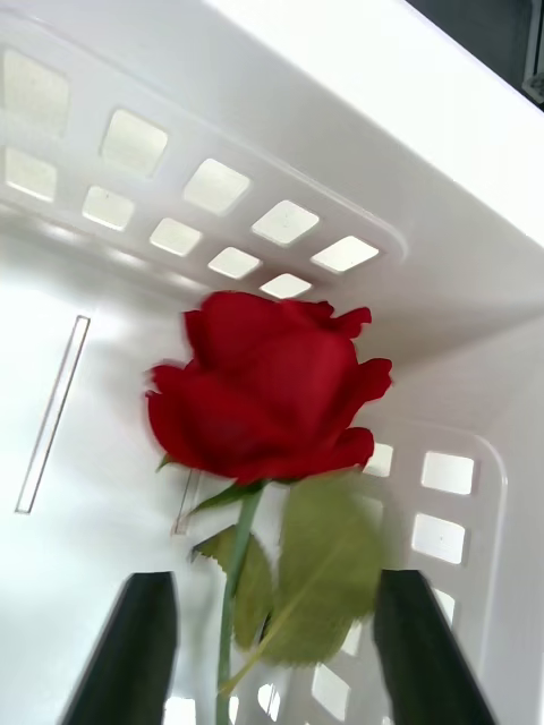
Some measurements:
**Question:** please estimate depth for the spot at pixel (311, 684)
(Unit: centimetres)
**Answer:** 19.5 centimetres.

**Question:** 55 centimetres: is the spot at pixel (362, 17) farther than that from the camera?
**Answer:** No.

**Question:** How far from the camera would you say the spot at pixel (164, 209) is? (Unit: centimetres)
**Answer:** Its depth is about 14.0 centimetres.

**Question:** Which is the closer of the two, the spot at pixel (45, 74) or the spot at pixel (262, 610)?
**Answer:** The spot at pixel (45, 74) is closer.

